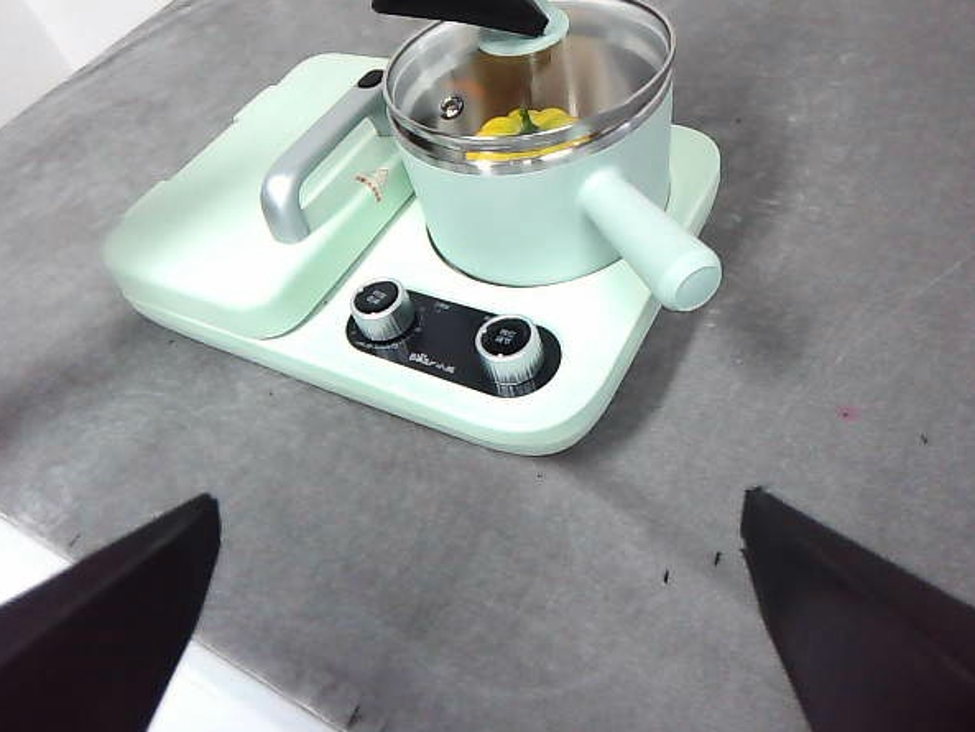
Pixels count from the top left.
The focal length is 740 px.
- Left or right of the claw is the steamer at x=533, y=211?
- right
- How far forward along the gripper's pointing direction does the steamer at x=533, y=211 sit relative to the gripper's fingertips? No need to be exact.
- 27 cm
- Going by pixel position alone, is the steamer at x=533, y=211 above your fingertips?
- yes
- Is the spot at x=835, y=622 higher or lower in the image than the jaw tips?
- lower
